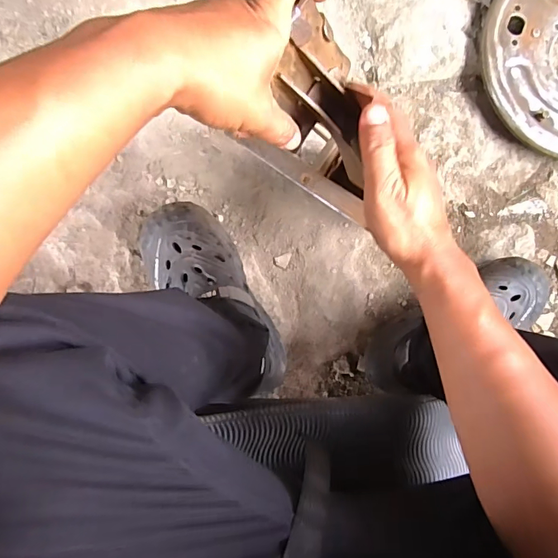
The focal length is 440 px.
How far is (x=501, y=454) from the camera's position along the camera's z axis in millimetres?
260

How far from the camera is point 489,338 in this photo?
275 millimetres

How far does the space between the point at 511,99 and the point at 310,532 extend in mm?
605

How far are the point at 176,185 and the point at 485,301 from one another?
48.3cm

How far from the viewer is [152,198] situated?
0.652 meters

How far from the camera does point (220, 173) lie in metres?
0.648

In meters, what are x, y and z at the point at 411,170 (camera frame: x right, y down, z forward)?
(0.092, -0.075, 0.290)

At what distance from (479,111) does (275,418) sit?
525 millimetres

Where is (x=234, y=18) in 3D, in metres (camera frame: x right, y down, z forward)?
(-0.022, -0.144, 0.248)

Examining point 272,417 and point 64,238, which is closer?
point 272,417

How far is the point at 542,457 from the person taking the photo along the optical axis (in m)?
0.242

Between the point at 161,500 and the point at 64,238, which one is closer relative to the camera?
the point at 161,500

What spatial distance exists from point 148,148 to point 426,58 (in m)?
0.421

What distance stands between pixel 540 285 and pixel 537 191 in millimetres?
167

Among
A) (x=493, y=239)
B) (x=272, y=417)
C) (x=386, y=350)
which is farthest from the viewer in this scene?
(x=493, y=239)

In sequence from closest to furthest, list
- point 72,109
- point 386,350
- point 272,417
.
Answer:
point 72,109 → point 272,417 → point 386,350

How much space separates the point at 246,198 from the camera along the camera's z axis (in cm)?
64.5

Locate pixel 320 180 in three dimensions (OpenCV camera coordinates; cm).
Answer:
(5.2, -11.6, 51.3)

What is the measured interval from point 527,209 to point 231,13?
0.560m

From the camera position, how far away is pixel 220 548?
271 millimetres

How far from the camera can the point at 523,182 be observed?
627mm

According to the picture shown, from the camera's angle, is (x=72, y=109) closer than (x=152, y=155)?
Yes

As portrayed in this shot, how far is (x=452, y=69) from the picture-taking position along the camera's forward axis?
0.616m
